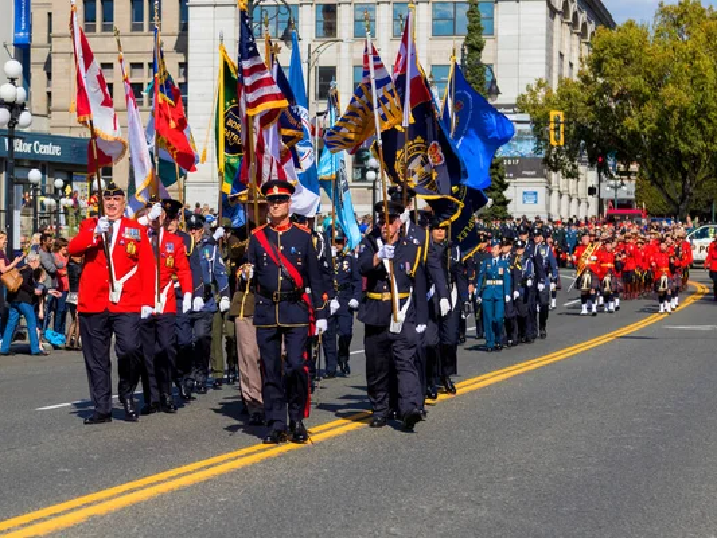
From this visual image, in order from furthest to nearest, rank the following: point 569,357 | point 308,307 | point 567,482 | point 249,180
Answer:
1. point 569,357
2. point 249,180
3. point 308,307
4. point 567,482

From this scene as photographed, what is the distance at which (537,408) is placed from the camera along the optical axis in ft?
42.3

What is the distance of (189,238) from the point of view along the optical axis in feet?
43.4

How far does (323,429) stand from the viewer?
11.2 m

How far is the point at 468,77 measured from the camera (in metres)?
63.6

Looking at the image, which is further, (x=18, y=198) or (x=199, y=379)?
(x=18, y=198)

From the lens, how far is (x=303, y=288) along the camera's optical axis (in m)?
10.6

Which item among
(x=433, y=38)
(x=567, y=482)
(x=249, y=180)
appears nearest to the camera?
(x=567, y=482)

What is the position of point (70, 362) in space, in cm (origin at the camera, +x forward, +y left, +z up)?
(1859, 391, -127)

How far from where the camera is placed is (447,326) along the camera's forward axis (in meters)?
14.5

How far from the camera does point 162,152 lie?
56.7ft

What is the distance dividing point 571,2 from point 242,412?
6857 centimetres

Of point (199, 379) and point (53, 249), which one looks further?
point (53, 249)

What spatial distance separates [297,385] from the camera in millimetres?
10421

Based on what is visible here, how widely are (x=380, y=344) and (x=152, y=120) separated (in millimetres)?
5536

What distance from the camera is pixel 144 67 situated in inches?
2903

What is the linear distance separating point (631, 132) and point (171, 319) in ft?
159

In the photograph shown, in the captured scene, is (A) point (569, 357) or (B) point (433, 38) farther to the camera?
(B) point (433, 38)

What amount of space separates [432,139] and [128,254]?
18.2ft

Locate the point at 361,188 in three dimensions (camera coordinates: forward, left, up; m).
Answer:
(72.06, -0.14, 4.22)

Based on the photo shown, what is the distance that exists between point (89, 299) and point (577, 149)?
5163 cm

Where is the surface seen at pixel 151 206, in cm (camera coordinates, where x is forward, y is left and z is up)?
(1283, 194, 59)

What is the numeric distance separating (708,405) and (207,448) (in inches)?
219
